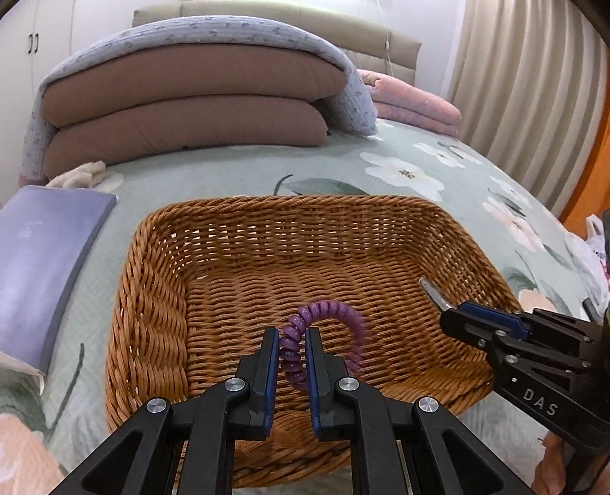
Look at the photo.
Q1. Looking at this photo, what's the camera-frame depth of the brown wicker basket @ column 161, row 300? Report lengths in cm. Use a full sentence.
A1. Measured from the camera, the brown wicker basket @ column 161, row 300 is 14.3 centimetres away.

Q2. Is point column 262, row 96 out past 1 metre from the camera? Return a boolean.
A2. False

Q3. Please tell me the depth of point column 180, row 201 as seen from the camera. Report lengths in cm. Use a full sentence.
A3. From the viewpoint of this photo, point column 180, row 201 is 29.7 centimetres away.

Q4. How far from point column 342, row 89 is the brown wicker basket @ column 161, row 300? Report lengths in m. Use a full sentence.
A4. Taking depth into account, the brown wicker basket @ column 161, row 300 and point column 342, row 89 are 0.558 metres apart.

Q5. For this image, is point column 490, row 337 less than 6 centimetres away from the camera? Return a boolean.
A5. False

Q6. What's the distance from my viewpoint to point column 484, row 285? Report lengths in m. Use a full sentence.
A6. Point column 484, row 285 has a depth from the camera of 0.186 metres.

